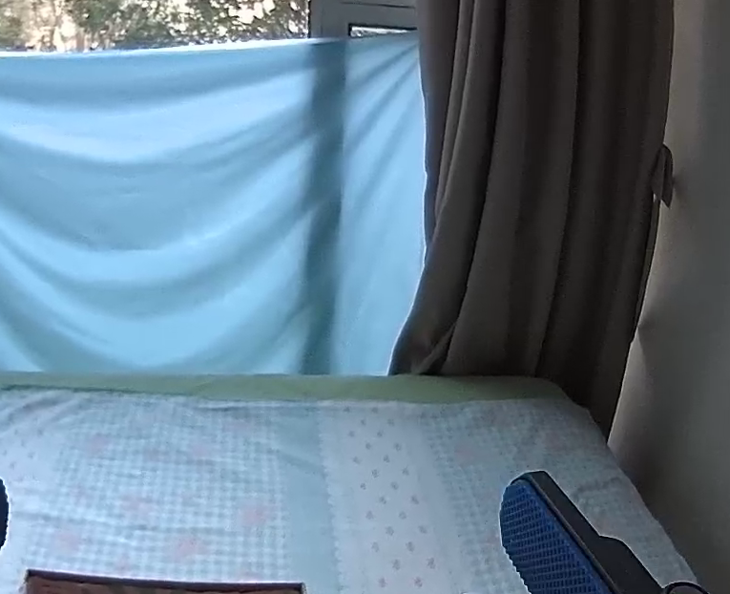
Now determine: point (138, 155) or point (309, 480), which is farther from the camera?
Comparing point (138, 155) with point (309, 480), the object at greater depth is point (138, 155).
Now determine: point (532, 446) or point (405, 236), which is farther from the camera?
Comparing point (532, 446) with point (405, 236), the object at greater depth is point (405, 236).
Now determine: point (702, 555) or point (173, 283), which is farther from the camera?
Comparing point (702, 555) with point (173, 283), the object at greater depth is point (173, 283).
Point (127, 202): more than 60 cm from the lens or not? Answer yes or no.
yes
